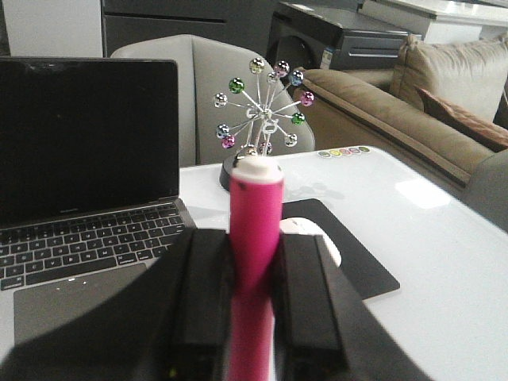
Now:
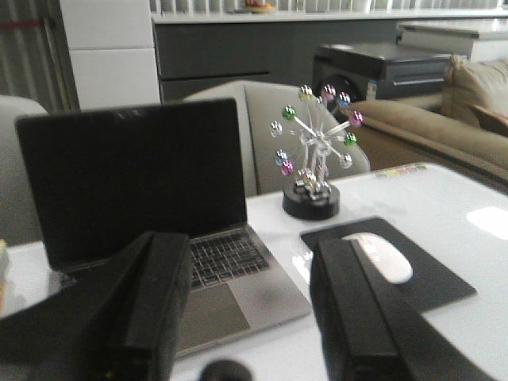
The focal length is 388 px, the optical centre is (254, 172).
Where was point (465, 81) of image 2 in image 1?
[417, 62]
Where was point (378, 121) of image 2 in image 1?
[328, 93]
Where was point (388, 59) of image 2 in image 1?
[346, 27]
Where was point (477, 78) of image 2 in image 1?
[428, 60]
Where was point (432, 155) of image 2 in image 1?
[376, 133]
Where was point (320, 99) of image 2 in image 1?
[272, 74]
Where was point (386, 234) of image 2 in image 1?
[321, 220]
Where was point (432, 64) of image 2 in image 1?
[388, 39]
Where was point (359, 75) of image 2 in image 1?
[316, 41]
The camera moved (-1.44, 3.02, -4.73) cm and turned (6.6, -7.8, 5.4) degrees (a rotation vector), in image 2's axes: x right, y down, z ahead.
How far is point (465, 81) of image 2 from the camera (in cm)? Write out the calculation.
Same point in image 1: (417, 62)
Lens distortion: small
Without the rotation = (417, 62) rotated by (-6.6, 7.8, -5.4) degrees = (468, 85)
Disparity in y = 85 - 81 = 4 px, too small to triangulate
Estimated depth ≈ 159.2 cm
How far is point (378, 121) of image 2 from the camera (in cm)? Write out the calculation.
Same point in image 1: (328, 93)
Lens distortion: small
Without the rotation = (328, 93) rotated by (-6.6, 7.8, -5.4) degrees = (377, 128)
Disparity in y = 128 - 121 = 7 px, too small to triangulate
Estimated depth ≈ 157.6 cm
